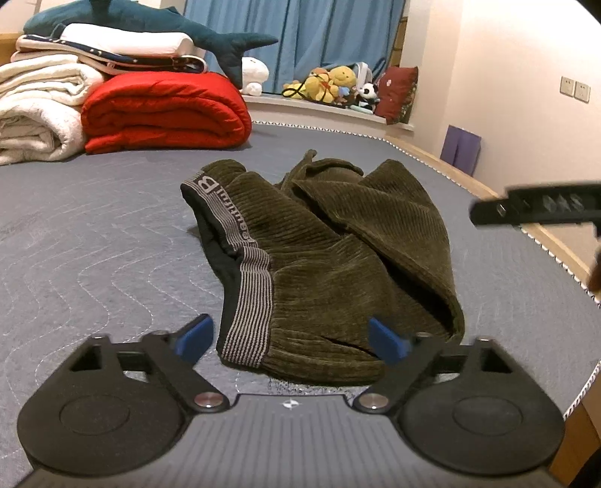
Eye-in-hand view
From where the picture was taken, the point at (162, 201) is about 526 millimeters away.
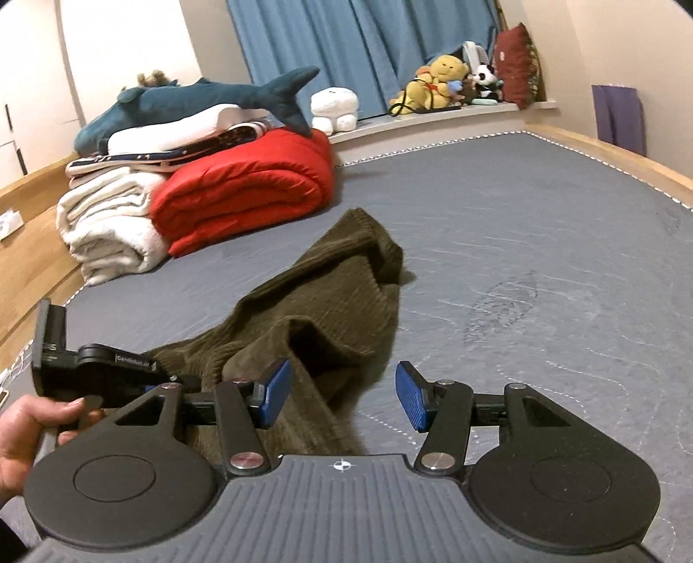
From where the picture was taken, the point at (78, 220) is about 1033 millimeters away.
